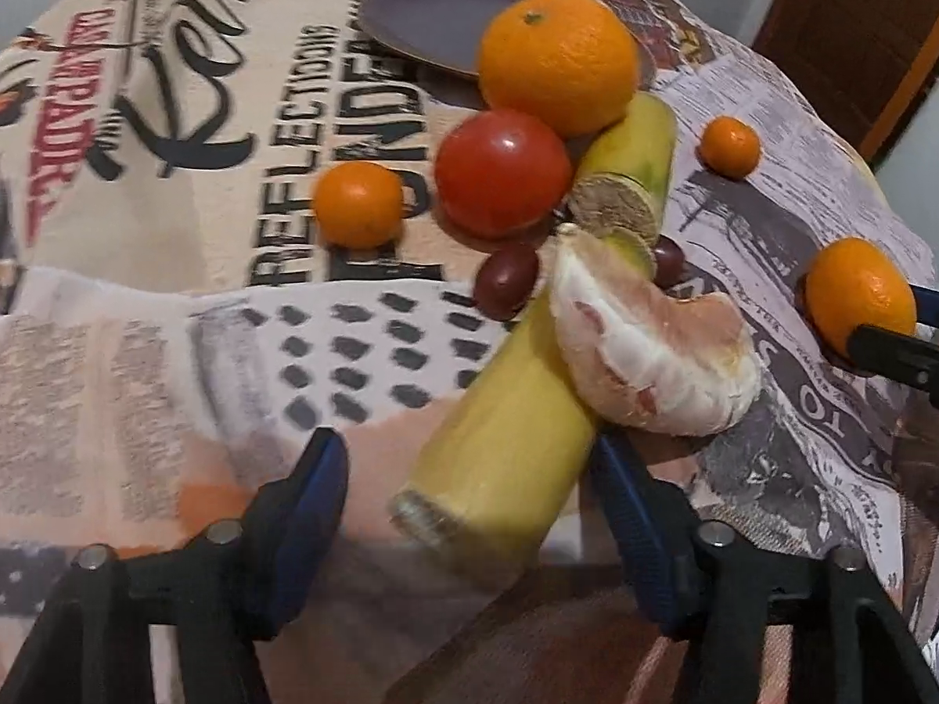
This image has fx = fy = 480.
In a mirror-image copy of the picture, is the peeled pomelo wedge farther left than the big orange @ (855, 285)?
No
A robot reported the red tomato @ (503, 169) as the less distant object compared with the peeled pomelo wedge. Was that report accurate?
No
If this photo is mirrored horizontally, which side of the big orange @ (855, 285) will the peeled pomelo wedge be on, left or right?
Right
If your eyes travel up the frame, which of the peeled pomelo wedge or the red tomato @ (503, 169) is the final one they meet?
The red tomato
